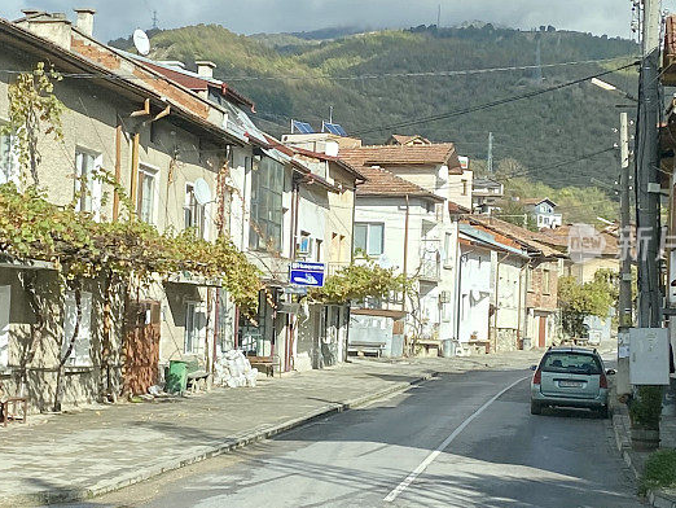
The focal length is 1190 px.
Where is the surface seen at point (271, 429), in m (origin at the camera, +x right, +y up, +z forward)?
(-1.22, -3.21, 21.81)

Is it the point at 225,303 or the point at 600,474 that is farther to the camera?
the point at 225,303

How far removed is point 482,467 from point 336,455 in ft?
7.52

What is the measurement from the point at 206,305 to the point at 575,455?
14605 mm

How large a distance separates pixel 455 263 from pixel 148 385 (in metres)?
39.3

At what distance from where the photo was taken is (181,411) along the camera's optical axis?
80.3ft

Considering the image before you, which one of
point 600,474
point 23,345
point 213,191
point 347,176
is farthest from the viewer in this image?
point 347,176

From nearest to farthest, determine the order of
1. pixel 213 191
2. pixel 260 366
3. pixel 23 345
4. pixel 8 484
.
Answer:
pixel 8 484, pixel 23 345, pixel 213 191, pixel 260 366

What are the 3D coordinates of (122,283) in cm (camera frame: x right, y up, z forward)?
(-464, -63, 2563)

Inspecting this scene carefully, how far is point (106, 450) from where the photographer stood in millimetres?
17338

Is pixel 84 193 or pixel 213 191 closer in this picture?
pixel 84 193

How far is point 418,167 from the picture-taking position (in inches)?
2410

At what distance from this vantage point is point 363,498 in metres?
13.7

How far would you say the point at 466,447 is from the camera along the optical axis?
66.3 ft

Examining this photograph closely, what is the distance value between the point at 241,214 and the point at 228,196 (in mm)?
1445

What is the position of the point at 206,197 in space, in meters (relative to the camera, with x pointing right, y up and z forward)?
(-3.15, 1.35, 28.53)

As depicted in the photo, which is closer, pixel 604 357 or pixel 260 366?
pixel 260 366

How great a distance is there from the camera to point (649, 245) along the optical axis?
19271 millimetres

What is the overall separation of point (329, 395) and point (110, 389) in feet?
25.1

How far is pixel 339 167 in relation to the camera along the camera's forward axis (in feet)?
151

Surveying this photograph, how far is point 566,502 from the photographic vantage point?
1432 cm

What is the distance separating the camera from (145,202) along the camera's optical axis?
89.0 feet

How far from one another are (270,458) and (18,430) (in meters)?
4.37
